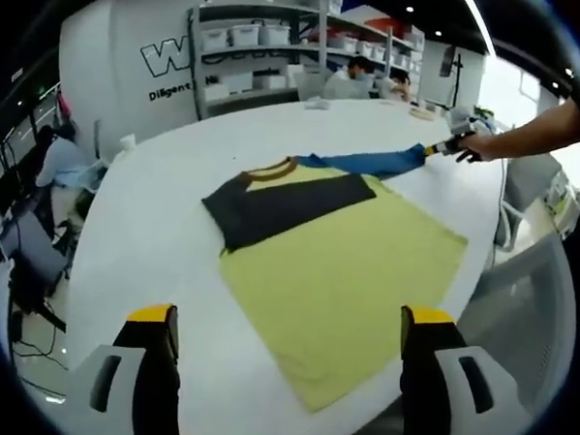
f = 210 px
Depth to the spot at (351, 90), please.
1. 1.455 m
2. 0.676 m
1.
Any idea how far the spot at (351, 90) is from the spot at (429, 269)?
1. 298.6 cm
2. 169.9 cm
2.
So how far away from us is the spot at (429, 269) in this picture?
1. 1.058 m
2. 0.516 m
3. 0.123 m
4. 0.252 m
4.
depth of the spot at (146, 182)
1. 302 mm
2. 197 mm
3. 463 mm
3.
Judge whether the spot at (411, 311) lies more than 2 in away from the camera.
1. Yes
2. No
1.
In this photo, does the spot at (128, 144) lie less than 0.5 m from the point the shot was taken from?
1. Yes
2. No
2.
